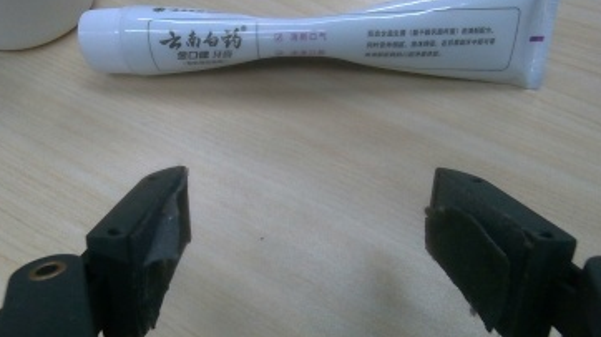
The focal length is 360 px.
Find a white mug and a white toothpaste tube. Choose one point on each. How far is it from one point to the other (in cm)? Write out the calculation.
White mug: at (9, 2), depth ≈ 15.5 cm
White toothpaste tube: at (322, 40), depth ≈ 14.2 cm
Offset in the image plane ≈ 13.6 cm
Depth offset = 15.5 - 14.2 = 1.3 cm
Distance = √(offset in the image plane² + depth offset²) = √(13.6² + 1.3²) = 13.7 cm
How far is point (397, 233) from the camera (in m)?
0.131
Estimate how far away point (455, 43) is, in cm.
14.5
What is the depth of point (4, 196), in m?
0.140
